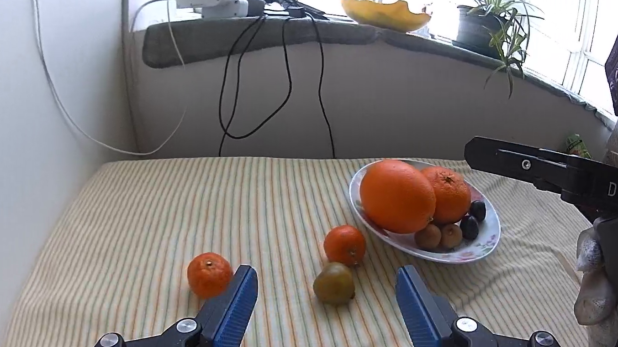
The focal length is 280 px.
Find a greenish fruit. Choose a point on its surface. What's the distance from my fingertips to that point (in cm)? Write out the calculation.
Where the fingertips would meet: at (326, 270), depth ~ 13.1 cm
Greenish fruit: at (333, 283), depth ~ 20.9 cm
Forward = object depth - fingertip depth = 20.9 - 13.1 = 7.8 cm
Right of the fingertips ~ 0.5 cm
Down from the fingertips ~ 3.1 cm
Distance = sqrt(forward**2 + right**2 + down**2) = sqrt(7.8**2 + 0.5**2 + 3.1**2) = 8.4 cm
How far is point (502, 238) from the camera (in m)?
0.301
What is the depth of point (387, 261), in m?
0.263
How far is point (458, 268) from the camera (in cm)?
26.0
